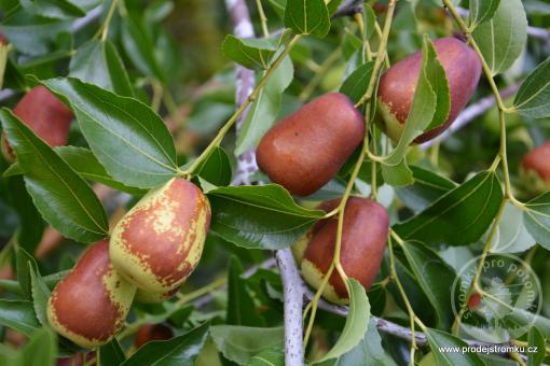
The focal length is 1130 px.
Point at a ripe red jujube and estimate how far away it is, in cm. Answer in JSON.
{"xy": [312, 143], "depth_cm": 37.3}
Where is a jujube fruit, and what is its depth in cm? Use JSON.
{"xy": [162, 237], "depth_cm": 34.0}
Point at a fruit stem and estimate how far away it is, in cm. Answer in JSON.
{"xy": [239, 110], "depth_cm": 38.3}
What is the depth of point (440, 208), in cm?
41.4
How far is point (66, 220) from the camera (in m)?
0.379
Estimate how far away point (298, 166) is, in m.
0.373
